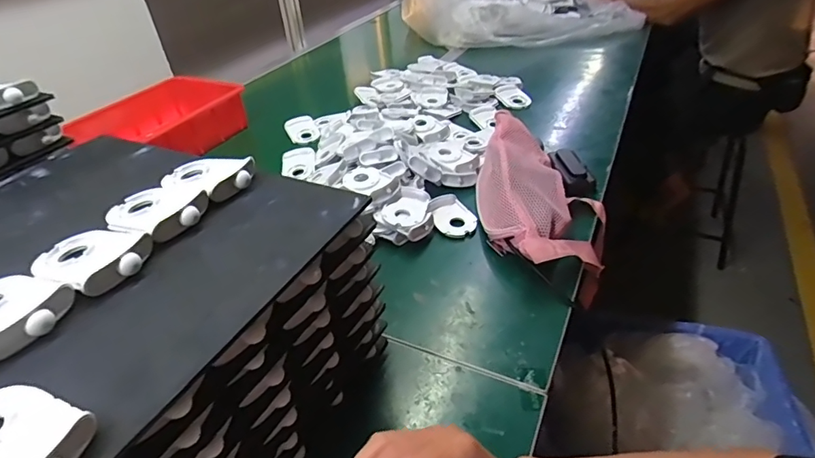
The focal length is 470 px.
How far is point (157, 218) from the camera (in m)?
0.376
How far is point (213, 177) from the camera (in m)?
0.414
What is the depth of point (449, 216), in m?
0.668
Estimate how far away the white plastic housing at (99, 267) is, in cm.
34.4
